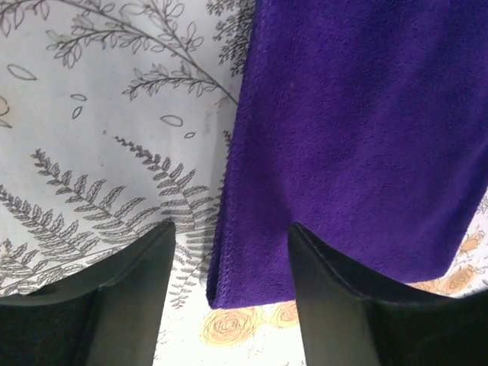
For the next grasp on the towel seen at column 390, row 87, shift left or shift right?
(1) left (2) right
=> 2
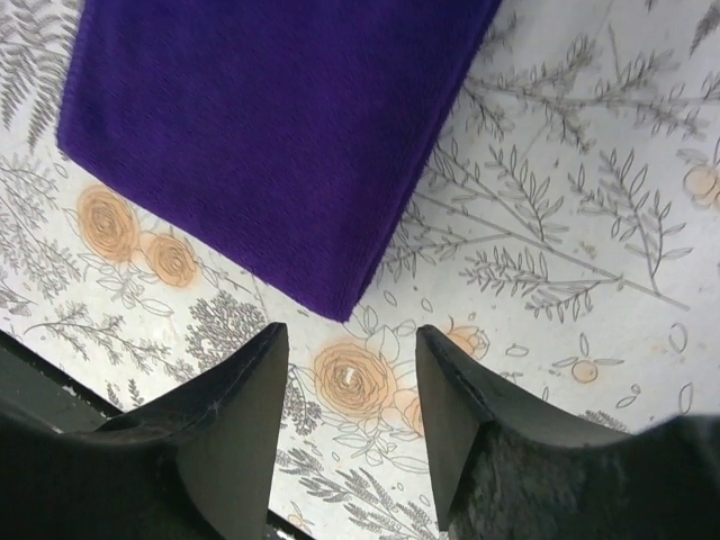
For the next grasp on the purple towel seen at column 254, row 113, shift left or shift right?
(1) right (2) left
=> 2
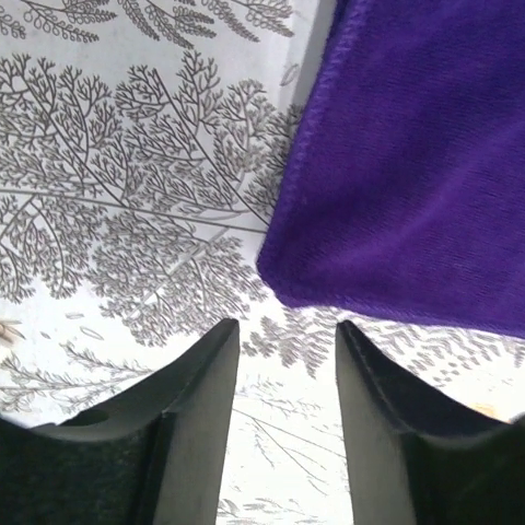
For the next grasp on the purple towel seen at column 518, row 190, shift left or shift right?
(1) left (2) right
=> 2
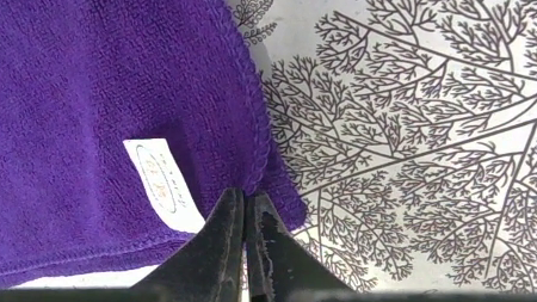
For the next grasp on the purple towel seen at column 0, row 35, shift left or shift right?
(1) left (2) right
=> 1
